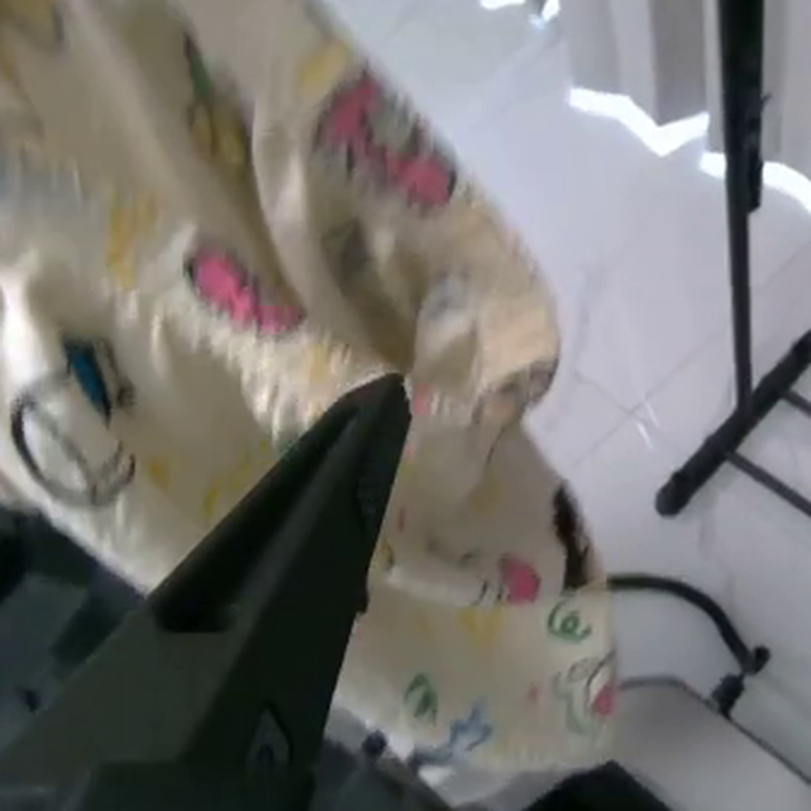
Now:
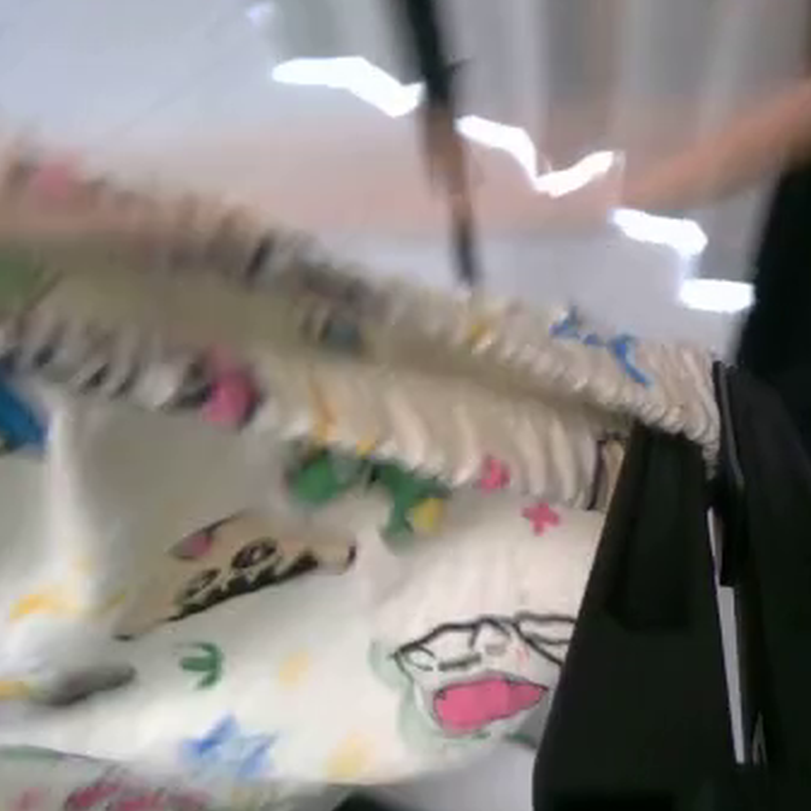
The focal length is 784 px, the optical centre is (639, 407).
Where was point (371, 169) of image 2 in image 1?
[649, 191]
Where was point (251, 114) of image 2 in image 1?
[549, 139]
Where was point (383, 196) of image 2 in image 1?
[658, 216]
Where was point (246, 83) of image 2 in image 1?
[547, 111]
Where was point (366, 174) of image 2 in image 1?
[645, 196]
